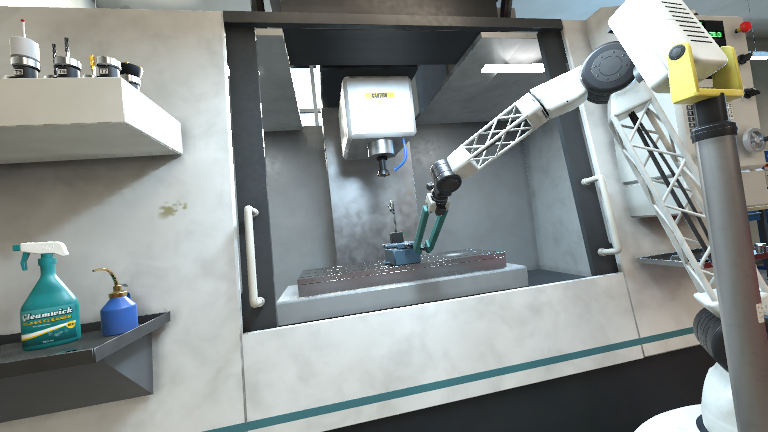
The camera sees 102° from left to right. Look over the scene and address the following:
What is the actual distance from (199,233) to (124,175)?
30.1cm

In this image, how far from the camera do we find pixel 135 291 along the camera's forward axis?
3.108ft

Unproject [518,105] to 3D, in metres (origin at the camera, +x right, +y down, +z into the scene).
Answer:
(0.397, -0.327, 0.918)

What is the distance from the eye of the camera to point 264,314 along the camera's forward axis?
1.025 m

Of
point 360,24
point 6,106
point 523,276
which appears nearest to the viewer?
point 6,106

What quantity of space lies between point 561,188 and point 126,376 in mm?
2687

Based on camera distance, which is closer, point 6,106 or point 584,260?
point 6,106

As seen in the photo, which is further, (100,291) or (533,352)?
(533,352)

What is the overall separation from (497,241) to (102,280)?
254.5cm

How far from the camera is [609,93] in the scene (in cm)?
79.2

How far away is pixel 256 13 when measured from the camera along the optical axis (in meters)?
1.173

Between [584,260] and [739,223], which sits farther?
[584,260]

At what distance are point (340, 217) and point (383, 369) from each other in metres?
1.225

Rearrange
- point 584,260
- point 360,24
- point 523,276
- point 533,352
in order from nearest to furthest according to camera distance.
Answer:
point 533,352 < point 360,24 < point 523,276 < point 584,260

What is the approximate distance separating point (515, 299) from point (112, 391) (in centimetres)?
127.7

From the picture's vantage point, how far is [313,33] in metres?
1.342

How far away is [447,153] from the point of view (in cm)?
266.1

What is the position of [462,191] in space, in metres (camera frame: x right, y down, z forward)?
(0.674, -0.210, 2.666)

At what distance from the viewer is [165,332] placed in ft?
3.092

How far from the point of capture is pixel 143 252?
969 mm

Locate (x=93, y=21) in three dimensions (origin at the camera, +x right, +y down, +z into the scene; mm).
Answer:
(-995, -666, 1064)

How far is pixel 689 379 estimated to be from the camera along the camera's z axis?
1.263 metres

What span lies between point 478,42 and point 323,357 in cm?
152.9
